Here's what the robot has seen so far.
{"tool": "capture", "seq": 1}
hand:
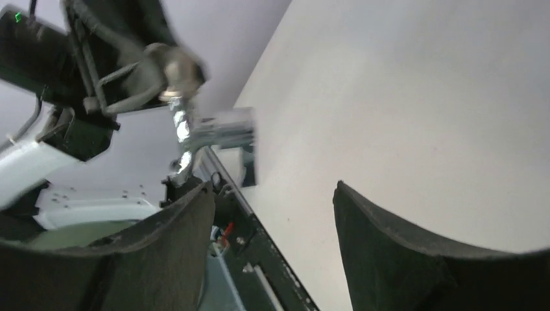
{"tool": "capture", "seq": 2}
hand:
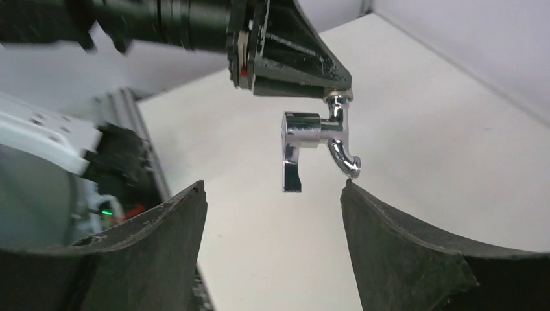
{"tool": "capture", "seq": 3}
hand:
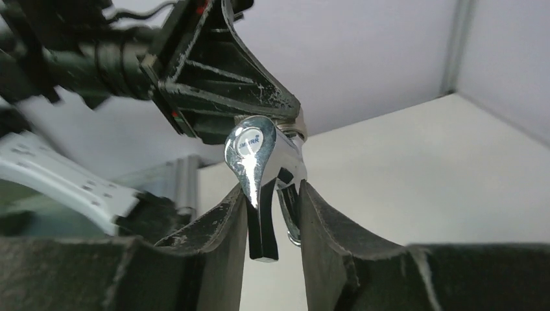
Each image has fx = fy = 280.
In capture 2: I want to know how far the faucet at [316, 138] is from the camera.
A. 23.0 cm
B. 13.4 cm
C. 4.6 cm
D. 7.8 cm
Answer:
A
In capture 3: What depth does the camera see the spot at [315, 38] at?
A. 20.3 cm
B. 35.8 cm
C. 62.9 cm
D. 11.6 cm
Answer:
C
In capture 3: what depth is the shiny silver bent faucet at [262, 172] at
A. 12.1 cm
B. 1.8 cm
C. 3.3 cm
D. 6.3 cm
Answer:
A
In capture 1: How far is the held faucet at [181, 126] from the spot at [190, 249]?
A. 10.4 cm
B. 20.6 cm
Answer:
A
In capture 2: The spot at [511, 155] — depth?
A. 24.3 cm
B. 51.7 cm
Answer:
B
